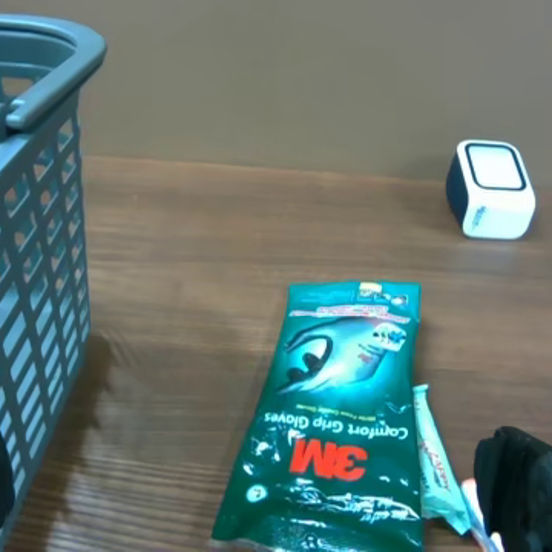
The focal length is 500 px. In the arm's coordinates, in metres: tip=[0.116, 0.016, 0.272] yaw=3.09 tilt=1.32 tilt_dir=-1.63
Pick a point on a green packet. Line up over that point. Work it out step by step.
Green packet: at (341, 400)
Where the gripper would land: below the picture
Error right in the picture ≈ 0.088 m
Error up in the picture ≈ 0.195 m
Picture right, in the arm's axes = (cos(yaw), sin(yaw)) = (cos(3.09), sin(3.09)) = (-0.999, 0.052)
Picture up, in the arm's axes = (-sin(yaw), cos(yaw)) = (-0.052, -0.999)
Move = error right × picture right + error up × picture up = 0.088 × (-0.999, 0.052) + 0.195 × (-0.052, -0.999) = (-0.098, -0.190) m
Target = tip + move = (0.116, 0.016) + (-0.098, -0.190) = (0.018, -0.174) m
Distance to move = √((-0.098)² + (-0.190)²) = 0.214 m
Lined up already (within 0.02 m)? 0.214 ≥ 0.02, so no
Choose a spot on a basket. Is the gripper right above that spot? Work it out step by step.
Basket: at (52, 92)
Where the gripper would land: below the picture
Error right in the picture ≈ -0.103 m
Error up in the picture ≈ 0.203 m
Picture right, in the arm's axes = (cos(yaw), sin(yaw)) = (cos(3.09), sin(3.09)) = (-0.999, 0.052)
Picture up, in the arm's axes = (-sin(yaw), cos(yaw)) = (-0.052, -0.999)
Move = error right × picture right + error up × picture up = -0.103 × (-0.999, 0.052) + 0.203 × (-0.052, -0.999) = (0.092, -0.208) m
Target = tip + move = (0.116, 0.016) + (0.092, -0.208) = (0.208, -0.192) m
Distance to move = √(0.092² + (-0.208)²) = 0.227 m
Lined up (within 0.02 m)? 0.227 ≥ 0.02, so no
